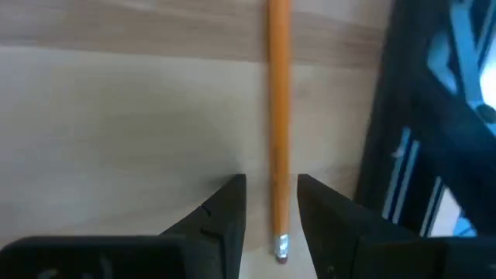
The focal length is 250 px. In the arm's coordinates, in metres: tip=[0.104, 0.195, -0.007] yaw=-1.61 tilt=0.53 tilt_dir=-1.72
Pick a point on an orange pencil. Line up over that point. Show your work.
Orange pencil: at (277, 101)
Going straight down, the gripper lands at: (258, 171)
Gap right in the image ~ 0.008 m
Gap up in the image ~ 0.032 m
Image right, in the arm's axes = (cos(yaw), sin(yaw)) = (cos(-1.61), sin(-1.61)) = (-0.039, -0.999)
Image up, in the arm's axes = (-sin(yaw), cos(yaw)) = (0.999, -0.039)
Move = gap right * image right + gap up * image up = 0.008 * (-0.039, -0.999) + 0.032 * (0.999, -0.039) = (0.032, -0.009) m
New position = tip + move = (0.104, 0.195) + (0.032, -0.009) = (0.136, 0.186) m
Distance to move = sqrt(0.032**2 + (-0.009)**2) = 0.033 m
Lined up to begin with (within 0.02 m)? 0.033 >= 0.02, so no
